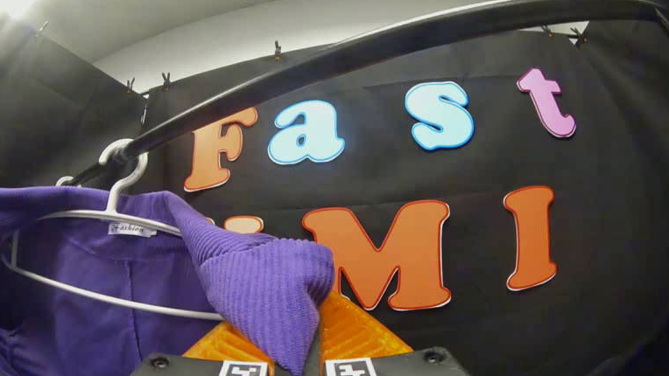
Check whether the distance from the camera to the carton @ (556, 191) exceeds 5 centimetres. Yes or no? Not in view
